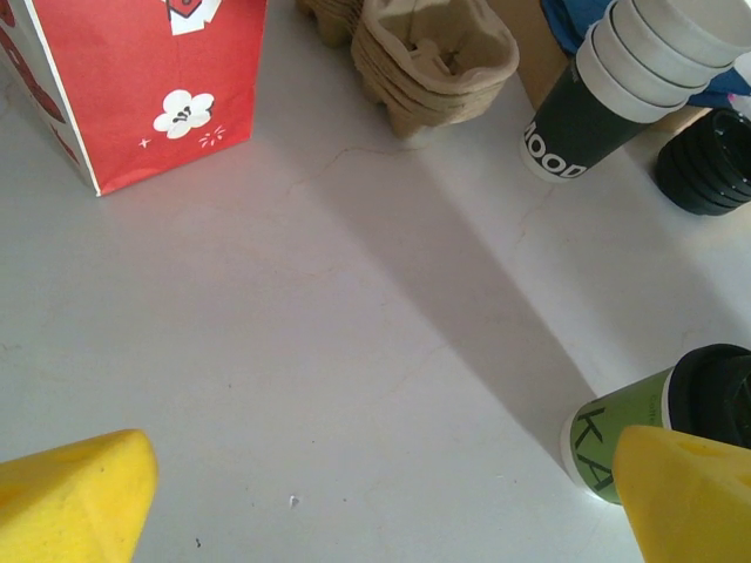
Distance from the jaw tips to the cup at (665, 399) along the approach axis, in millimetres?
114 millimetres or so.

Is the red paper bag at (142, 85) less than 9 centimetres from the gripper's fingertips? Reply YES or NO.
NO.

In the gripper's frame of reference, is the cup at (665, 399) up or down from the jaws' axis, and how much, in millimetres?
Move 82 millimetres down.

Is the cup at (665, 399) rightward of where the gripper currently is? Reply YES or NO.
YES.

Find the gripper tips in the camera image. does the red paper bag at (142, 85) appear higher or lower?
The red paper bag at (142, 85) is higher in the camera image.

